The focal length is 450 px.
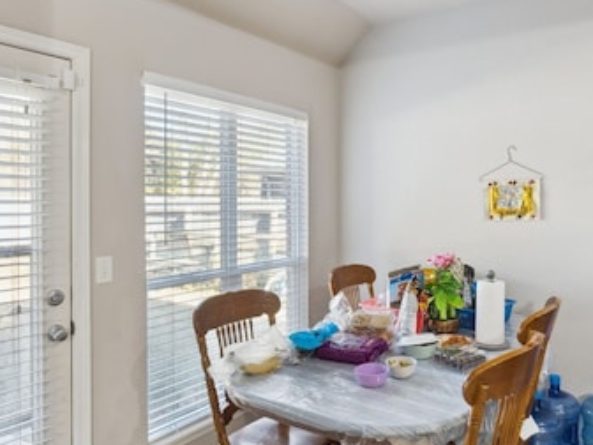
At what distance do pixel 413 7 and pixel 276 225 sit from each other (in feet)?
5.66

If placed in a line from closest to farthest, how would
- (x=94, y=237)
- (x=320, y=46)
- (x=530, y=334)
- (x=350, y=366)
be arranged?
(x=530, y=334), (x=350, y=366), (x=94, y=237), (x=320, y=46)

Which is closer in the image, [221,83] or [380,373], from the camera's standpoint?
[380,373]

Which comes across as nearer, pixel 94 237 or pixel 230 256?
pixel 94 237

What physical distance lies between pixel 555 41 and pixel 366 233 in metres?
1.79

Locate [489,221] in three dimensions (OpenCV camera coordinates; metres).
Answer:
(1.27, -0.01, 2.74)

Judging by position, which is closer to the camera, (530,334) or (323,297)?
(530,334)

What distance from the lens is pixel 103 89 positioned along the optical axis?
2219 mm

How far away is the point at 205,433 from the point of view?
2599 millimetres

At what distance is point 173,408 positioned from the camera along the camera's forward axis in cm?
252

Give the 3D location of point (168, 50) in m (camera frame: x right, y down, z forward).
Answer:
(-0.61, -0.87, 2.44)

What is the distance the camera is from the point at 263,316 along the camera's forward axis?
2322mm

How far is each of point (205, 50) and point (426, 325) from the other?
189 centimetres

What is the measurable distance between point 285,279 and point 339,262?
57 cm

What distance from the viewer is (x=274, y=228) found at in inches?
121

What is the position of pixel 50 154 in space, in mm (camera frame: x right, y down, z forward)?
(-975, -279, 2064)

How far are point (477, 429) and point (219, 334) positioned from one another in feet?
4.22

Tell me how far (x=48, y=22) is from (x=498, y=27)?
239 centimetres

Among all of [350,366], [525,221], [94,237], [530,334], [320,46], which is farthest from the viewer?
[320,46]

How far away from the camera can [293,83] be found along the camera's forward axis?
313cm

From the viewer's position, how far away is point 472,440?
1.14 meters

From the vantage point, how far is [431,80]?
118 inches

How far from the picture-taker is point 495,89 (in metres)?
2.70
